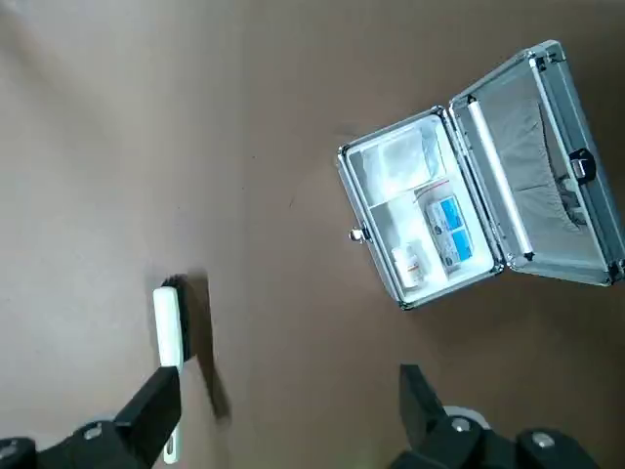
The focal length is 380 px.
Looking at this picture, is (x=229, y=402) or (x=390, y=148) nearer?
(x=390, y=148)

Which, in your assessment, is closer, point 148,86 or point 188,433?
point 148,86

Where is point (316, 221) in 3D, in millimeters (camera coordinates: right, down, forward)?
(5, -25, 644)

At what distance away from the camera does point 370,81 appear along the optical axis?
62.5cm

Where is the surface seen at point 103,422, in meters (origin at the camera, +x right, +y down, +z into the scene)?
(-0.056, 0.050, 0.100)

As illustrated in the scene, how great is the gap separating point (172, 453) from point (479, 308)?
1.843 feet

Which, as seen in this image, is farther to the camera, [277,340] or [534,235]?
[277,340]

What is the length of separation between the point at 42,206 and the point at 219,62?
0.39 metres

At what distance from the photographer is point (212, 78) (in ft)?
2.06

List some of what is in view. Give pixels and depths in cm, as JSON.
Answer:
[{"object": "open metal case", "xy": [459, 209], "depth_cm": 54.8}]

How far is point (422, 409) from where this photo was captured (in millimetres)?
107

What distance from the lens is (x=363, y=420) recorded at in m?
0.67

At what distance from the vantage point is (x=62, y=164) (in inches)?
25.19

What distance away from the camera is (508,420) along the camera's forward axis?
2.198 feet

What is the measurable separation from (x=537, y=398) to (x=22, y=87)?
103.6 centimetres

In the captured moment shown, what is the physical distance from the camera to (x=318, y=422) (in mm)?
674

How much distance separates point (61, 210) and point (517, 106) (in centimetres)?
70.9

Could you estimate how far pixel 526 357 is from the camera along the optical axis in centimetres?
66.0
